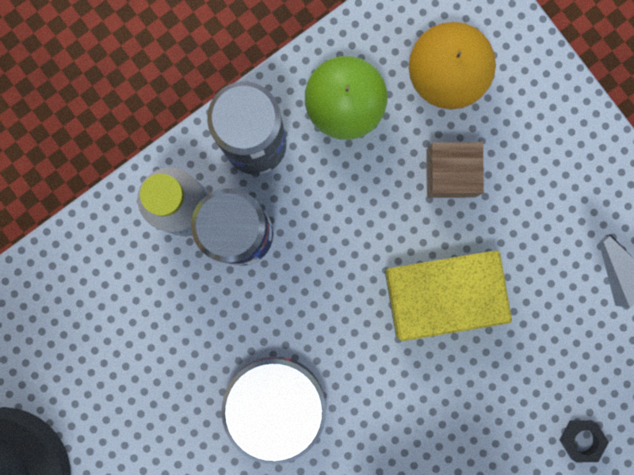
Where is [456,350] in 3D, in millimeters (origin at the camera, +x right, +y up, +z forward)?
(118, -96, 793)

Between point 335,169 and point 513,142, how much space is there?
15.4cm

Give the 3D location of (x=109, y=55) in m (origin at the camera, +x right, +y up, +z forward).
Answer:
(-0.348, 0.305, 1.570)

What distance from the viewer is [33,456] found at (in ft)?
2.474

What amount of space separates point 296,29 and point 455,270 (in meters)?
0.909

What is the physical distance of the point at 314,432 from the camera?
0.755 metres

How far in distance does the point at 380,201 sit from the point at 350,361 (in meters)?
0.138

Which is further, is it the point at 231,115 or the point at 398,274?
the point at 398,274

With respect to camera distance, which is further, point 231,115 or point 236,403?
point 236,403

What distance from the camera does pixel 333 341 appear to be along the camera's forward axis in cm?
79.3

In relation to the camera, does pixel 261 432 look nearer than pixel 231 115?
No

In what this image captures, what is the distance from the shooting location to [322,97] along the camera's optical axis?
744 millimetres

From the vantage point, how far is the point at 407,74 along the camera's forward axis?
80.4 cm

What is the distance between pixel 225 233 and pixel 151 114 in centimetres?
94.9

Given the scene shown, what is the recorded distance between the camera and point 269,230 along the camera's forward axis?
2.408 ft

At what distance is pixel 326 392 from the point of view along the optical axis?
791 mm

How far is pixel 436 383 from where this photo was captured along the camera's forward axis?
79.2cm
